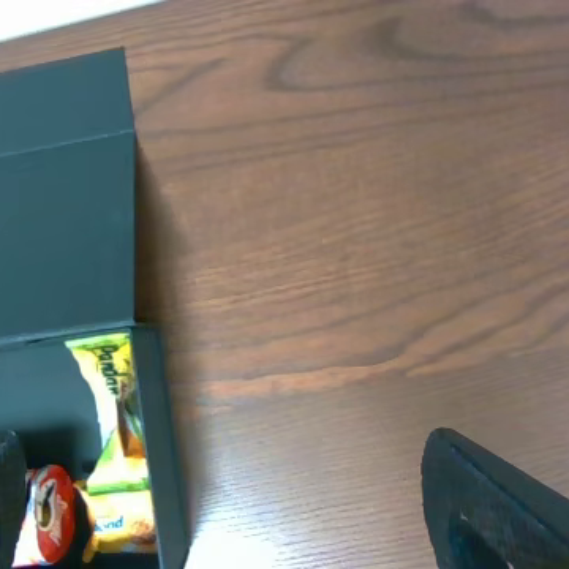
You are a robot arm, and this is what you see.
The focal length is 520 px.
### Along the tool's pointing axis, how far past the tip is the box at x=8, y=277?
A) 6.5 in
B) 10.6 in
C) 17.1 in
B

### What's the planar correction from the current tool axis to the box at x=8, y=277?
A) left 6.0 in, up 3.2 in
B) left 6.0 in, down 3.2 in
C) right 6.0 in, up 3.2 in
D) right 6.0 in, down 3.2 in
B

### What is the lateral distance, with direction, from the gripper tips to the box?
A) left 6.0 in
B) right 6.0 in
A

